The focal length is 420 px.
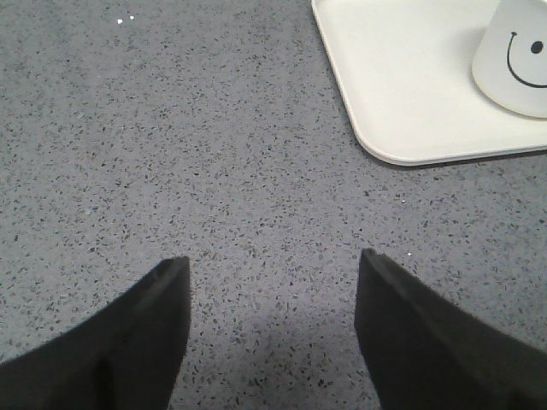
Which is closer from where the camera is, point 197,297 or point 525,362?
point 525,362

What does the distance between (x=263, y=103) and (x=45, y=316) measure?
20.2cm

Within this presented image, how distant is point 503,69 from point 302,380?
9.91 inches

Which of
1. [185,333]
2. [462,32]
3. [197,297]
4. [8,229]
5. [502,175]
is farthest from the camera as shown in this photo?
[462,32]

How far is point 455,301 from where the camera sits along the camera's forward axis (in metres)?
0.24

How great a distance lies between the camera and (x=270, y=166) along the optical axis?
0.29 metres

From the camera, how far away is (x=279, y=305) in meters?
0.23

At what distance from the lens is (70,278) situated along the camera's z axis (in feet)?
0.80

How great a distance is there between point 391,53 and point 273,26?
0.352 feet

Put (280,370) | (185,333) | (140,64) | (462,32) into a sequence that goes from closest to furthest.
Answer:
(185,333)
(280,370)
(140,64)
(462,32)

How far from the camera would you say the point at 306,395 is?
20.9 cm

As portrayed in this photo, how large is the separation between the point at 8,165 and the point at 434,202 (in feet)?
0.95

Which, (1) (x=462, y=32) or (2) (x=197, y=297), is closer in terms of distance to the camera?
(2) (x=197, y=297)

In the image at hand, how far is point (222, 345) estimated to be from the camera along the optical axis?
223 mm

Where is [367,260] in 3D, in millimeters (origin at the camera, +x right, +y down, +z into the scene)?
(25, 20, 112)

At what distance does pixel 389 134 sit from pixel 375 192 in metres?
0.05

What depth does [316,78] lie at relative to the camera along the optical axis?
0.34 metres

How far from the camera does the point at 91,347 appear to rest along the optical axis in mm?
72

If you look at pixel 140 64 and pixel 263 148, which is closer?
pixel 263 148

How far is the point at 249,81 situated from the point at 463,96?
0.553 ft

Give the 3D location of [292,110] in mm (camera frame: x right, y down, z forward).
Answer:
(14, -58, 322)

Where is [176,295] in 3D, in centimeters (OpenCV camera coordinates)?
(-2.4, 2.7, 10.4)

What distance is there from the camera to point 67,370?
0.212 feet
